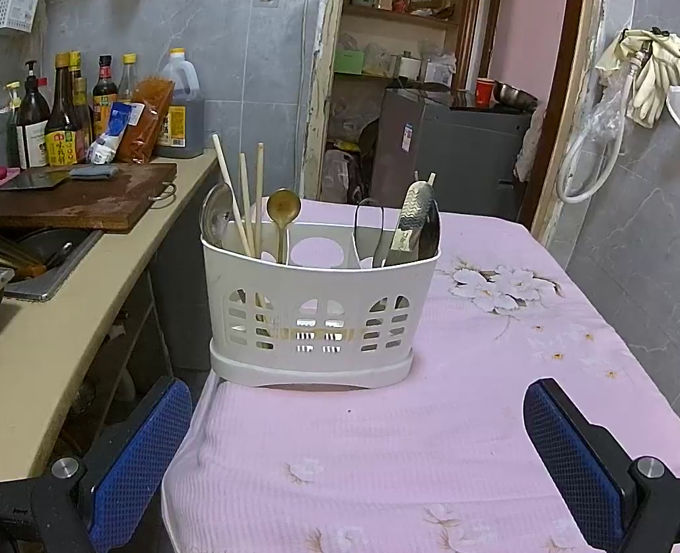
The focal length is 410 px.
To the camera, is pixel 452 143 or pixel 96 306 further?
pixel 452 143

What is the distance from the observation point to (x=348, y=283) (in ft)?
0.953

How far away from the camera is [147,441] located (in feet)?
0.275

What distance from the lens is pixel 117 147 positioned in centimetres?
75.9

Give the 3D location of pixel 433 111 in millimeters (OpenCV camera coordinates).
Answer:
(312, -556, 1268)

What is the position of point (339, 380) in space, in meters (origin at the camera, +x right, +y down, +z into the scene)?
(-0.001, 0.089, 0.342)

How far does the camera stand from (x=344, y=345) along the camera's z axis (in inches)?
12.82

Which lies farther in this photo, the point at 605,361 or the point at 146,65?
the point at 146,65

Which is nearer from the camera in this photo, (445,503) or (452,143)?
(445,503)

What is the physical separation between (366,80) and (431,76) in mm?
353

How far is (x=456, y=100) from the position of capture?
143.2cm

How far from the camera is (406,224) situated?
31.1 centimetres

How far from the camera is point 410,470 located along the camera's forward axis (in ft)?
0.911

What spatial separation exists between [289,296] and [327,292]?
0.092 feet

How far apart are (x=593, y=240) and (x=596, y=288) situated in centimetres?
14.6

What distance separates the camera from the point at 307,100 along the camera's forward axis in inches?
35.43

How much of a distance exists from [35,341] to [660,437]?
25.26 inches

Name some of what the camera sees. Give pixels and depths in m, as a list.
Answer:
- counter (431, 466): 0.280 m
- caddy (322, 308): 0.301 m
